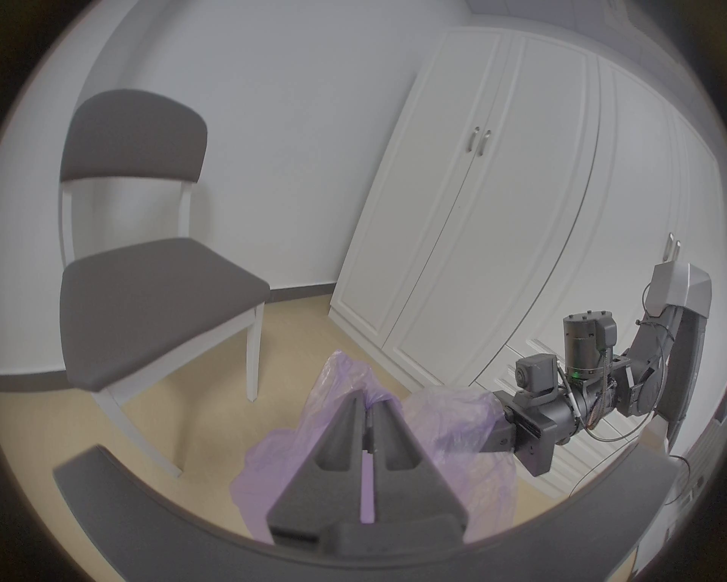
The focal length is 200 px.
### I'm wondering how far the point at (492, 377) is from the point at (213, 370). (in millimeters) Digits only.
1011

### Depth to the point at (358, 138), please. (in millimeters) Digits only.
865

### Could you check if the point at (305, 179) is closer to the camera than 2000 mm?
yep

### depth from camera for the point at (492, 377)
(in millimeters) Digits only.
597

